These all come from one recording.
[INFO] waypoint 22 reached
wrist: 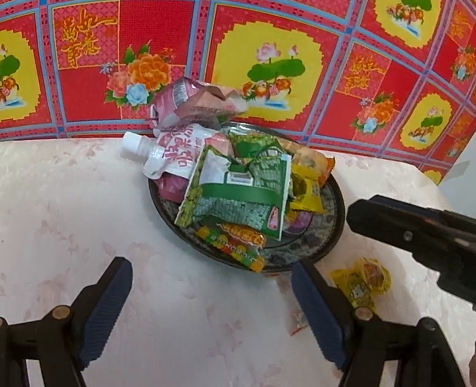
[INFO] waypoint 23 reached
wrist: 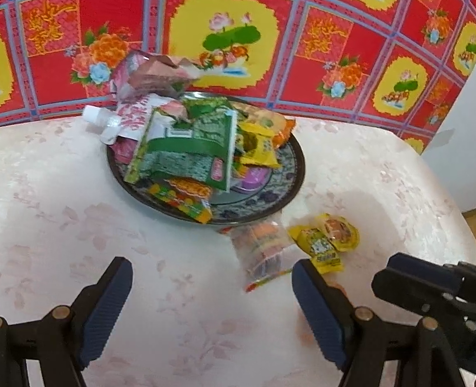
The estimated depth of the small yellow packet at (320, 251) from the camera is 6.5 in.
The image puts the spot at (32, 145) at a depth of 7.2 in.
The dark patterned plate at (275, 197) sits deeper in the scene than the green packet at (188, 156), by 1.9 in.
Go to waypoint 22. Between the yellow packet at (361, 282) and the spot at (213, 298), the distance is 4.3 in.
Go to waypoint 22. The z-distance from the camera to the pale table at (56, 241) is 5.8 in.
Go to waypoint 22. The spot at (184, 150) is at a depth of 7.3 in.
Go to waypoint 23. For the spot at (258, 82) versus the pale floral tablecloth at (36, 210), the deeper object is the spot at (258, 82).
